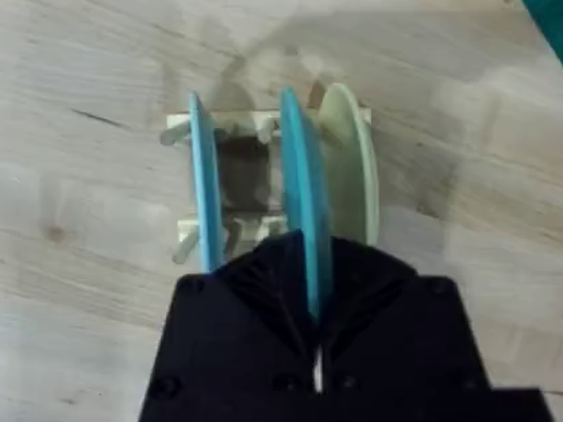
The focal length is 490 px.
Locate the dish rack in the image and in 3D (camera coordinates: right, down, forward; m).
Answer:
(228,179), at (-0.035, -0.021, 0.331)

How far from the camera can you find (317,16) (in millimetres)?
307

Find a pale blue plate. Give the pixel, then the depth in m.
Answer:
[199,166], 0.231 m

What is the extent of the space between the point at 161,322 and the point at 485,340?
0.780 ft

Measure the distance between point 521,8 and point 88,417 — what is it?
41.6 cm

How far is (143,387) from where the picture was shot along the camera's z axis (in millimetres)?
372

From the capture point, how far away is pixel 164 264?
0.349 metres

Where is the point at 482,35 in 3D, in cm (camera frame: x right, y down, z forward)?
(12.8, -11.2, 30.7)

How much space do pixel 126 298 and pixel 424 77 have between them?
0.253 metres

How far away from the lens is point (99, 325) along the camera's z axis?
14.18 inches

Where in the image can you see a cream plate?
(350,166)

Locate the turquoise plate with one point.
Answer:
(296, 192)

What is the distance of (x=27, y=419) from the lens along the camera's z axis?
1.247 ft

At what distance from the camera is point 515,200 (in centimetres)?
33.2

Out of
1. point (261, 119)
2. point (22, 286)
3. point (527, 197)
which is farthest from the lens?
point (22, 286)

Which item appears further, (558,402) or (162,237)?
(558,402)

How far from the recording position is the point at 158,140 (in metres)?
0.328

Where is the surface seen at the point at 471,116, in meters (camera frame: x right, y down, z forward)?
(0.126, -0.063, 0.319)

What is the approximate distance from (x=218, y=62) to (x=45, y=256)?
0.178m

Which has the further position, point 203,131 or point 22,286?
point 22,286

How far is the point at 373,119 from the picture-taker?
1.054 feet
